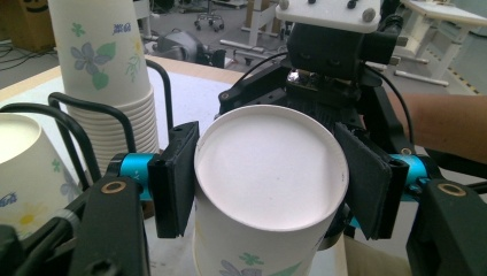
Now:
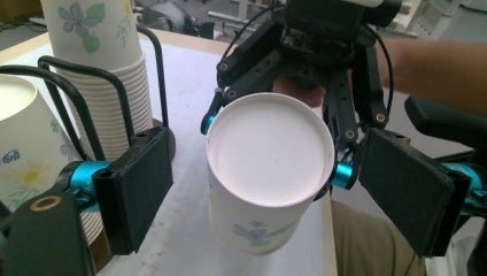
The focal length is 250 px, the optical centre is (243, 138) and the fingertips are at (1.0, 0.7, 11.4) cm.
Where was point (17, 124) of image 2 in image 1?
[18, 166]
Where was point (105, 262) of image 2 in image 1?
out of view
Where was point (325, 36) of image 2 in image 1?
[328, 73]
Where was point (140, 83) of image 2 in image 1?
[147, 117]
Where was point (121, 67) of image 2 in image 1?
[128, 102]
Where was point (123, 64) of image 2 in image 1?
[130, 100]
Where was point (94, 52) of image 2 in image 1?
[103, 88]
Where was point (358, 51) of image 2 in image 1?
[365, 90]
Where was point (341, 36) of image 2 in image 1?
[343, 70]
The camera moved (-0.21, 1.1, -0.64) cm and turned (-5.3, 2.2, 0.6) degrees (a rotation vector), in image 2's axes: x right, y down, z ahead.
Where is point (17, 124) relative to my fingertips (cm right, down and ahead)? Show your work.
In image 1: (18, 166)
Lens distortion: small
Without the rotation = (18, 166) rotated by (5.3, -2.2, -0.6) degrees = (2, 146)
Parallax in y = 146 - 124 = 22 px
Pixels from centre = 146 - 138 = 8 px
Depth = (focal length * move down - pixels from centre * move ahead) / parallax = (250 * 1.1 - 8 * (-0.64)) / 22 = (275 - (-5.12)) / 22 = 280.12 / 22 = 12.7 cm
Right of the camera = (x - centre x) * depth / focal length = (17 - 243) * 12.7 / 250 = -11.5 cm
Down from the camera = (y - centre y) * depth / focal length = (124 - 138) * 12.7 / 250 = -0.7 cm
Offset = (right, down, depth) - fingertips = (-11.5, -0.7, 12.7) - (1.0, 0.7, 11.4) = (-12.5, -1.4, 1.3) cm
Would closing now pinch that exact spot? no
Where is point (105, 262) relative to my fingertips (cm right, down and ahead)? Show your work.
In image 1: out of view, so can't triangulate
Depth by eye ≈ 19.8 cm
Right of the camera ≈ -11.1 cm
Down from the camera ≈ 10.0 cm
Offset = (right, down, depth) - fingertips = (-11.1, 10.0, 19.8) - (1.0, 0.7, 11.4) = (-12.1, 9.3, 8.4) cm
Would closing now pinch that exact spot? no
